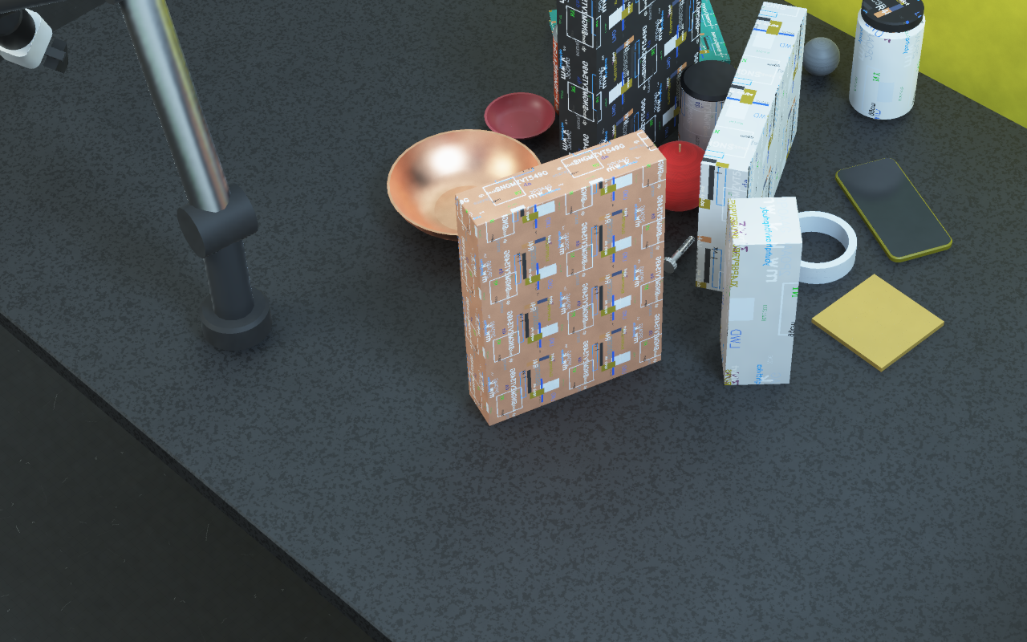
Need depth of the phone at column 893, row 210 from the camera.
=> About 234 centimetres
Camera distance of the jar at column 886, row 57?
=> About 239 centimetres
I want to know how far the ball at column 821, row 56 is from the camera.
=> About 249 centimetres
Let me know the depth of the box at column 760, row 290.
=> About 207 centimetres
